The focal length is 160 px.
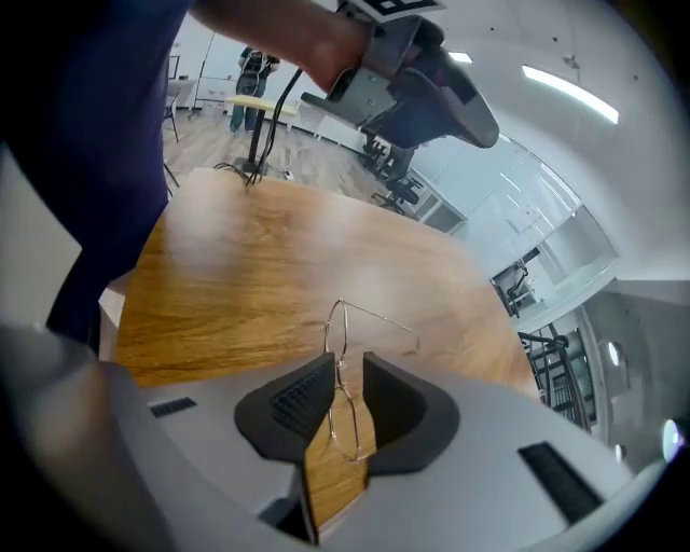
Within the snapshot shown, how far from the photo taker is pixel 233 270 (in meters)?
0.153

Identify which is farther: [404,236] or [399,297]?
[404,236]

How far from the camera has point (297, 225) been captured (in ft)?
0.762

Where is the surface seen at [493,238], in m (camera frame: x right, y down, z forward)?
(2.363, -0.593, 2.121)

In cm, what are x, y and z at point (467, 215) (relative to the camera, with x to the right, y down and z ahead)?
(215.6, -109.0, 248.6)

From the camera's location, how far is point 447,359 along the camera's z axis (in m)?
0.222

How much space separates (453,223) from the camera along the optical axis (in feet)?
8.867

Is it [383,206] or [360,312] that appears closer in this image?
[360,312]

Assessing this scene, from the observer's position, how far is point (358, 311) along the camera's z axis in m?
0.201

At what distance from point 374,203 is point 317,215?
247.7 cm

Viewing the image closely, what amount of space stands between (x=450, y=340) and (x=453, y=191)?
3.543 metres

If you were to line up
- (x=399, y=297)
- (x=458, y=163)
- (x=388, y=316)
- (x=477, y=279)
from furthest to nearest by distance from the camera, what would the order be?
(x=458, y=163)
(x=477, y=279)
(x=399, y=297)
(x=388, y=316)

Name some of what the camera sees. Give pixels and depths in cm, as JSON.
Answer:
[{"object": "wooden table", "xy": [268, 280], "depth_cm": 16.7}]

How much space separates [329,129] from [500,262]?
4.822 metres

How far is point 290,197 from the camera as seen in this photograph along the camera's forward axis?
0.263m

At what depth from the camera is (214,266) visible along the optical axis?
0.468 feet

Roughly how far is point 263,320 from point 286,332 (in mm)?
25

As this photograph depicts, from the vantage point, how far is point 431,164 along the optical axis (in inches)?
119.35
